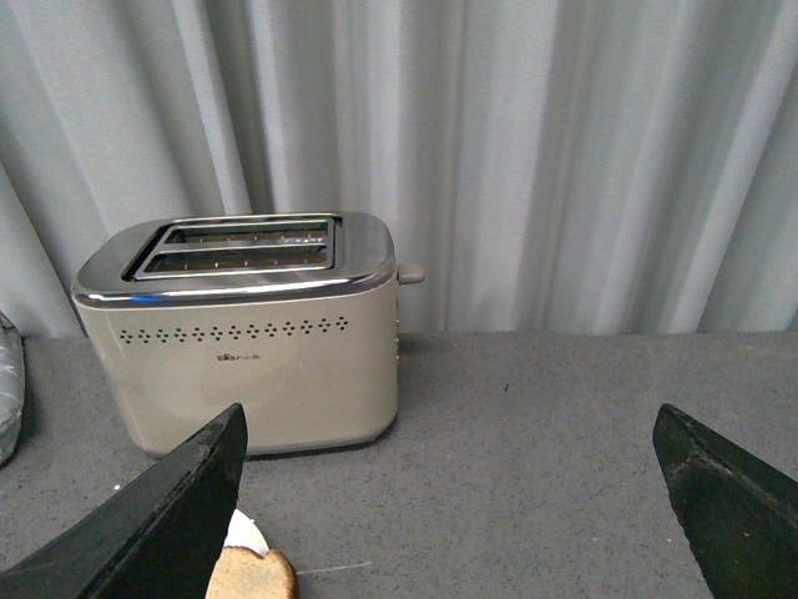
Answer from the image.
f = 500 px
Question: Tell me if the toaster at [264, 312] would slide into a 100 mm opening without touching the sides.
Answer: nope

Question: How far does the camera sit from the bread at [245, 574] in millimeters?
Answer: The distance from the camera to the bread at [245, 574] is 329 mm.

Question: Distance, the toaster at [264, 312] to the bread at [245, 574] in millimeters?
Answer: A straight line from the toaster at [264, 312] to the bread at [245, 574] would be 178 mm long.

